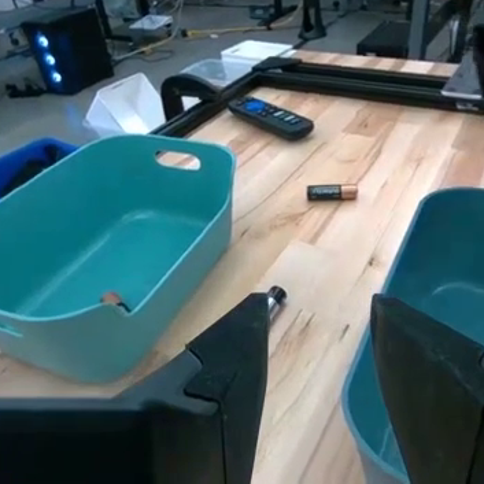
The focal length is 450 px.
After a top-bottom mirror of this image, would the black-and-copper battery at x=322, y=191 sit in the left or right half?
A: right B: left

A

Suppose two copies of the black-and-copper battery at x=322, y=191 slid sideways at the same speed in opposite directions. Which way, right or left, is the one that exits the photo last going?
A: left B: right

A

Facing the lens head-on, would the teal bin at x=113, y=225 be off to your right or left?
A: left B: right

B

